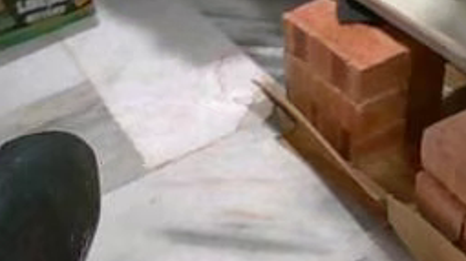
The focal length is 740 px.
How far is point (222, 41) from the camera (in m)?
1.429
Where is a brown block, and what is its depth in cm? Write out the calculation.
Position in the image: (435, 203)
Edges: (415, 184), (461, 228)
Span in pixels = sqrt((461 - 415)^2 + (228 - 184)^2) = 64 px
Real span ≈ 8.4 cm
Distance from the camera = focal length * real span / span in pixels = 740 * 8.4 / 64 = 97.1 cm
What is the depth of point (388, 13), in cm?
106.0
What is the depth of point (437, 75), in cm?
110.4
